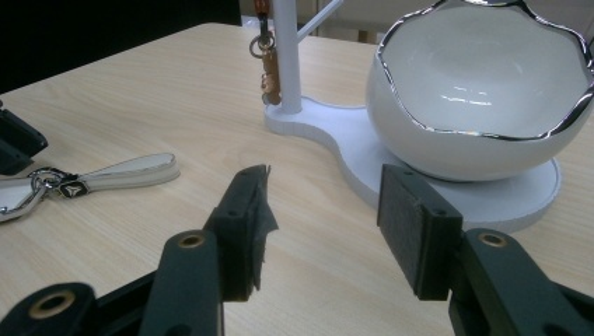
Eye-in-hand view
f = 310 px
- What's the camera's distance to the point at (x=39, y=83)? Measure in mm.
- The point at (x=39, y=83) sits about 413 mm away.
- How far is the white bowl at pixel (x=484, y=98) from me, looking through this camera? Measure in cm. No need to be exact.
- Approximately 23 cm.
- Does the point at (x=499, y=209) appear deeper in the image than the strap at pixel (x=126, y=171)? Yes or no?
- No.
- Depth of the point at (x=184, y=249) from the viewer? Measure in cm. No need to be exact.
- Maybe 7 cm.
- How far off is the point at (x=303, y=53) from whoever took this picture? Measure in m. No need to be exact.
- That's 0.45 m.
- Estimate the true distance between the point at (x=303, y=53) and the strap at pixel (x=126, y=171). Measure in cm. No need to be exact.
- Straight line: 30 cm.
